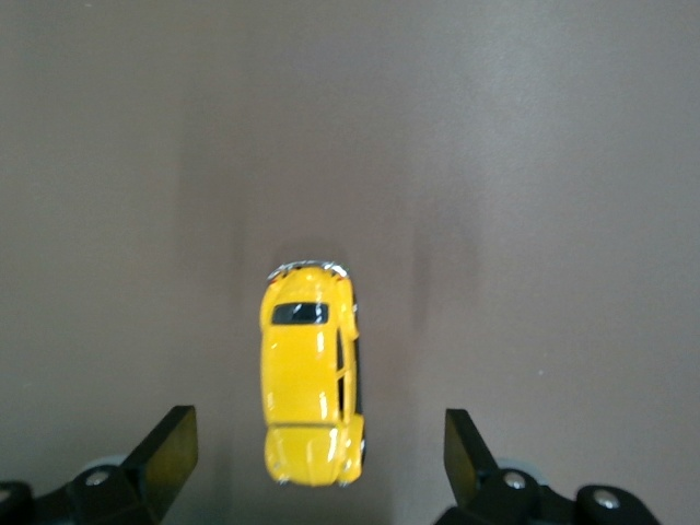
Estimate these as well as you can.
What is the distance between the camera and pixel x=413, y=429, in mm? 210 millimeters
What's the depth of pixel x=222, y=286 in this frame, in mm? 223 millimeters
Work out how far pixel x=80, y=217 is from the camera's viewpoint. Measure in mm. 235 millimeters
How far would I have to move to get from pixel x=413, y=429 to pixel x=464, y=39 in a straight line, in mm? 195 millimeters
